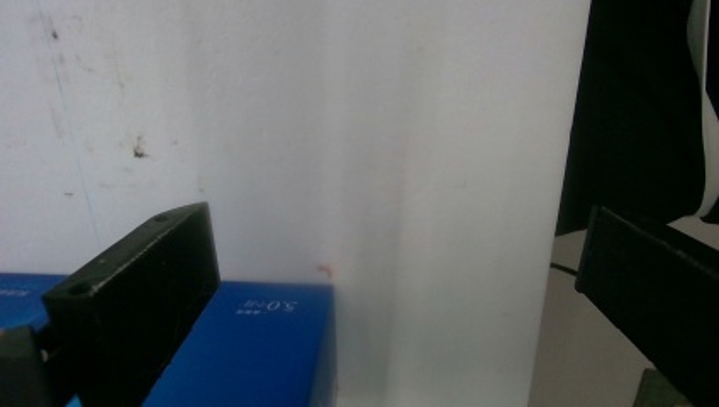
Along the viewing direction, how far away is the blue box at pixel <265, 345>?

Looks like 187 mm.

